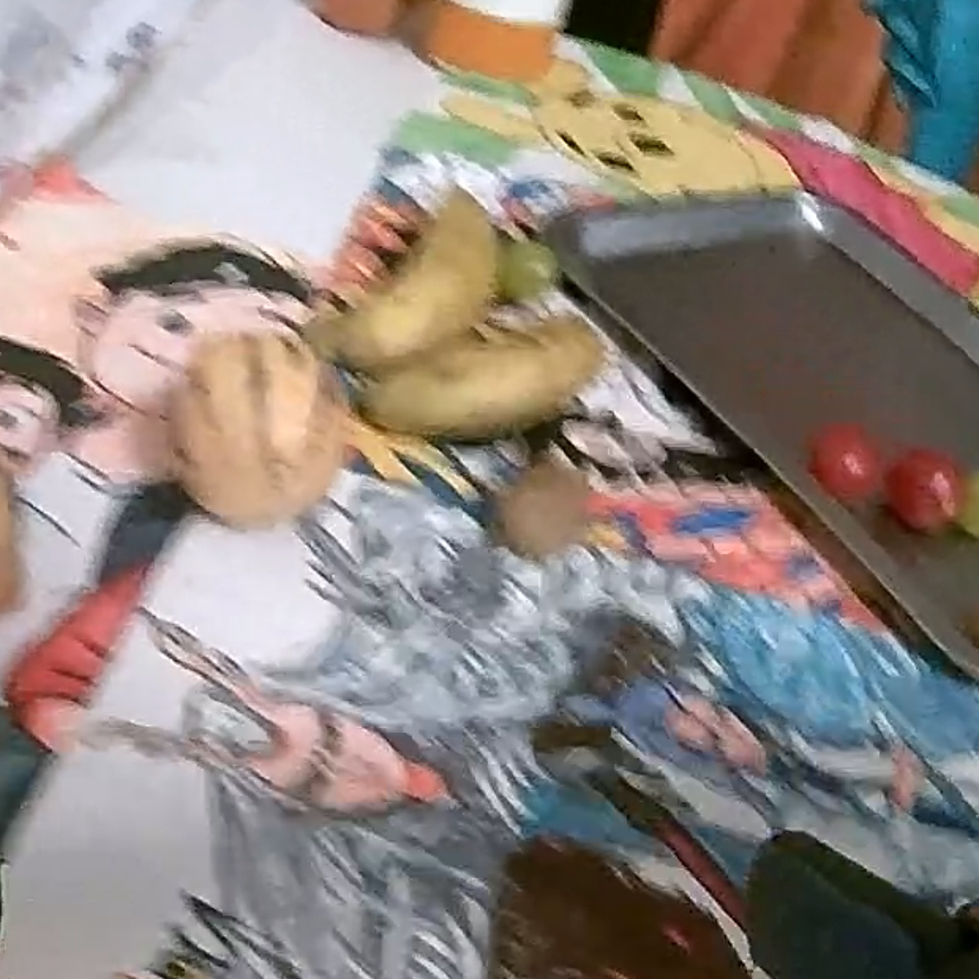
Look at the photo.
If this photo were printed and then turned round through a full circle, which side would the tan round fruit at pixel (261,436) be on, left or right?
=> left
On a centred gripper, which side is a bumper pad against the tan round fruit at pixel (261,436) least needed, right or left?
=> right
